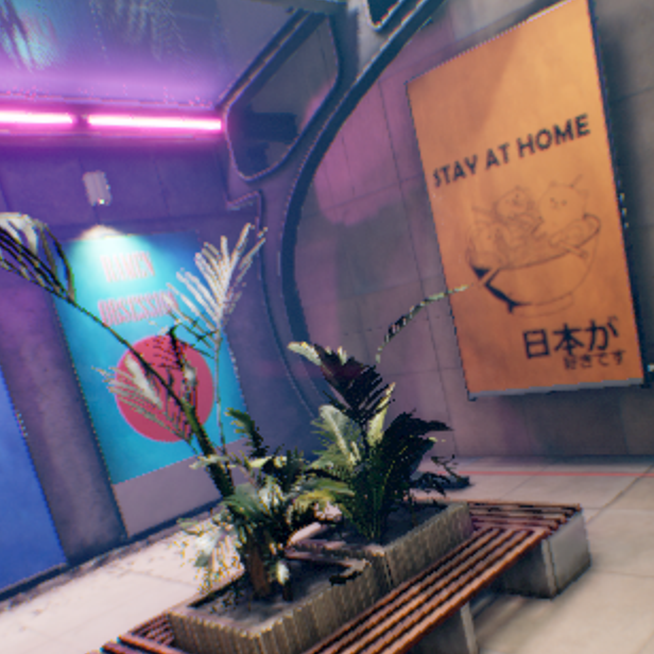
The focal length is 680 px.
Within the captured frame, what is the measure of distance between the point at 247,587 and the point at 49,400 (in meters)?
5.79

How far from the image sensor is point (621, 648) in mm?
4474

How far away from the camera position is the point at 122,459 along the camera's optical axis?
10.4 meters

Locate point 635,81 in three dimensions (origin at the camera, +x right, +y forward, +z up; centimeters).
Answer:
(372, 831, 285)

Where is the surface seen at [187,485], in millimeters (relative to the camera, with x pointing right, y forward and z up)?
(-2202, 11013, -2622)

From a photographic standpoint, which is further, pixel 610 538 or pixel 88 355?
pixel 88 355

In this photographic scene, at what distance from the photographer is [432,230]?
10.8m

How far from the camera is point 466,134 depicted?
913 cm

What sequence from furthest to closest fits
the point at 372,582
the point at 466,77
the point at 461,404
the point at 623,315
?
the point at 461,404 → the point at 466,77 → the point at 623,315 → the point at 372,582

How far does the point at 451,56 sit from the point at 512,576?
7.39m

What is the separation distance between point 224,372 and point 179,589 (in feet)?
14.3

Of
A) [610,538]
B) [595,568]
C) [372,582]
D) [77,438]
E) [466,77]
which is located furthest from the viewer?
[77,438]

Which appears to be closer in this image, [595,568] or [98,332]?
[595,568]

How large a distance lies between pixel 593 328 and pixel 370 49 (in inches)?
176

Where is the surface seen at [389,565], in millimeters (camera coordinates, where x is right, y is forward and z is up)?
(510, 5207, -1936)

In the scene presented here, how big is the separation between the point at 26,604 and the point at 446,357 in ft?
23.1

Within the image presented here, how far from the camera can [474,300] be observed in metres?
9.43

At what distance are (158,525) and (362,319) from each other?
16.0 ft

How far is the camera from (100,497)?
33.6 feet

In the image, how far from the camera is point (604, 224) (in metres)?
7.94

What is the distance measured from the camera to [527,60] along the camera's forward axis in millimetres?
8373

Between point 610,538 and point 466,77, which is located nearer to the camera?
point 610,538

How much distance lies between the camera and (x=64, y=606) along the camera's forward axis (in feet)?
28.2
